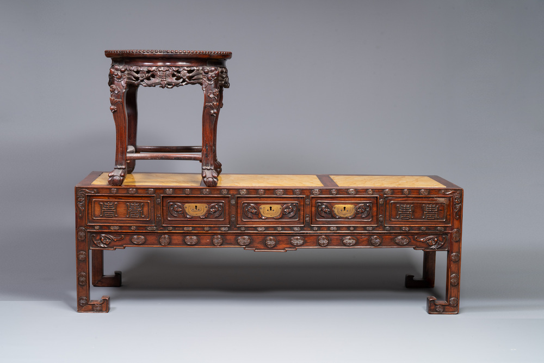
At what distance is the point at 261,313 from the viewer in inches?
171

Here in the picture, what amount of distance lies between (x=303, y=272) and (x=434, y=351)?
4.93 feet

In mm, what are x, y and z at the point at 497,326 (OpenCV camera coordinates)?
(1325, 849, 4203)

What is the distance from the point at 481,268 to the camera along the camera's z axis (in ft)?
17.1

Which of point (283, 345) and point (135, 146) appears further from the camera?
point (135, 146)

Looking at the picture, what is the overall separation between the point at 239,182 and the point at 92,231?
3.08 feet

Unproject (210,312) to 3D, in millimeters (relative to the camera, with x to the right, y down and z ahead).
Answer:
(-377, 800, 4371)

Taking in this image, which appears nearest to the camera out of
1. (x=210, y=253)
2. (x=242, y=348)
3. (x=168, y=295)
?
(x=242, y=348)

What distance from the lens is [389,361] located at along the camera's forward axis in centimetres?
371

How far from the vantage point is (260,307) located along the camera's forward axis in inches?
175

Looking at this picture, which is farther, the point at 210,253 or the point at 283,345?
the point at 210,253

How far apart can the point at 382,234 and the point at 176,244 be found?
1.26 metres

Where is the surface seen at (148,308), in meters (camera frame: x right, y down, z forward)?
(-0.76, 0.78, 4.42)

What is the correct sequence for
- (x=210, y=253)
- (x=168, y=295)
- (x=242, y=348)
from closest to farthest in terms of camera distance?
(x=242, y=348)
(x=168, y=295)
(x=210, y=253)

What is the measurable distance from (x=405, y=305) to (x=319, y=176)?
40.0 inches

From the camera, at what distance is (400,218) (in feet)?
14.3

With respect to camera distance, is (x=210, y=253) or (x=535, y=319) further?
(x=210, y=253)

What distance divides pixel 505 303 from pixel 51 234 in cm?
345

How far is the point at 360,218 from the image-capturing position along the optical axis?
4363 mm

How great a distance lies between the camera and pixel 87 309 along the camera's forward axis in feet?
14.3

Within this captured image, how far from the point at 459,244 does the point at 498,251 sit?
1294 millimetres

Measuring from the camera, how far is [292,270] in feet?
17.2

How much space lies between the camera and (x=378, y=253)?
559 centimetres
